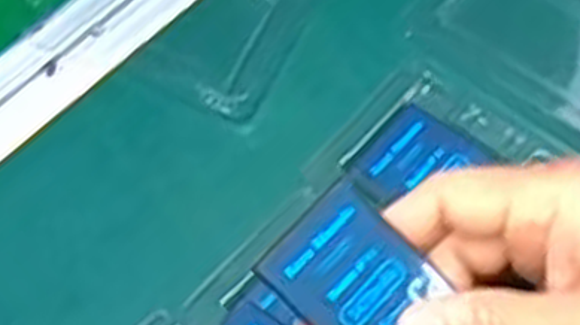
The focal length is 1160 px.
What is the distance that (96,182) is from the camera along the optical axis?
47.2cm

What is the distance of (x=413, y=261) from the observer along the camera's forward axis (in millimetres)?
374

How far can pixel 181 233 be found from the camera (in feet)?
1.511

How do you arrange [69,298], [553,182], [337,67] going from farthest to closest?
[337,67], [69,298], [553,182]

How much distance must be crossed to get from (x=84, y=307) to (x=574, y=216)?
0.195m

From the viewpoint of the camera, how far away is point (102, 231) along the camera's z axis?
460mm

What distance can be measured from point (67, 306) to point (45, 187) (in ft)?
0.180

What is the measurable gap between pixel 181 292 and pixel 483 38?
17.1cm

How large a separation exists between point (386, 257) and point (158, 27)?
18.8cm

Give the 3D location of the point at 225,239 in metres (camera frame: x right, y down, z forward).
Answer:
(-0.026, 0.031, 0.459)

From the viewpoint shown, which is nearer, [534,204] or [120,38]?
[534,204]

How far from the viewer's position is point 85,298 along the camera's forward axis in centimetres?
44.5

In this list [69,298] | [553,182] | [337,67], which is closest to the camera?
[553,182]

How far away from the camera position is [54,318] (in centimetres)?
44.1

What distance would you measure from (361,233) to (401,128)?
0.382ft

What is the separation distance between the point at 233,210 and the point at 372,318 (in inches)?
4.54

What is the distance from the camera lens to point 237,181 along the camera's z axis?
473 millimetres

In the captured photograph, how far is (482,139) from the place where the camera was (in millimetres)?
468

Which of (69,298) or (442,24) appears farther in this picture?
(442,24)

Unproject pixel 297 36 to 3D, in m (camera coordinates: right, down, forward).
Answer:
(0.003, -0.055, 0.504)

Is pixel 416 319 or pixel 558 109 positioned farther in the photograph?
pixel 558 109

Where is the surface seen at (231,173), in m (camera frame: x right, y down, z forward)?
(-0.024, 0.005, 0.476)

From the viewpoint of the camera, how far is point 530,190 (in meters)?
0.354
